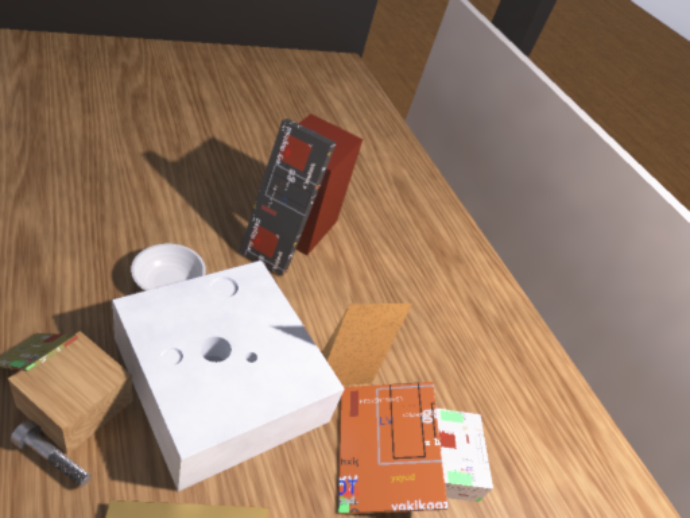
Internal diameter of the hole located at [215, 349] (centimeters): 3.0 centimeters
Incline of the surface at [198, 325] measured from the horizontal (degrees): 0 deg
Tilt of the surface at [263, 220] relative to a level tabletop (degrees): 73 deg
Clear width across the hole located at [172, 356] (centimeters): 2.0 centimeters
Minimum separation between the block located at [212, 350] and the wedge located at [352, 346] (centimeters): 0.9 centimeters
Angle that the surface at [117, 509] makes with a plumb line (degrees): 90 deg
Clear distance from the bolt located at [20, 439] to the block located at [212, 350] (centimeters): 6.2 centimeters
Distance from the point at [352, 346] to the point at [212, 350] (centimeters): 14.2 centimeters
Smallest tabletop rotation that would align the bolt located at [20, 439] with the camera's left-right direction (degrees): 30 deg
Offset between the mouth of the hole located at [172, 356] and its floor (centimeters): 0.3 centimeters
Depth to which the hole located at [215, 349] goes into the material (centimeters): 3.3 centimeters
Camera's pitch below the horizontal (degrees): 43 deg
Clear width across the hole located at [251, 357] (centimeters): 1.3 centimeters
